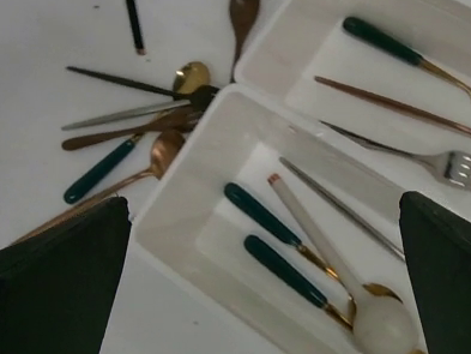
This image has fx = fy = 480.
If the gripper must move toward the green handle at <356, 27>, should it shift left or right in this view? Right.
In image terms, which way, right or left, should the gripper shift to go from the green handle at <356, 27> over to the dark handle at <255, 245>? Left.
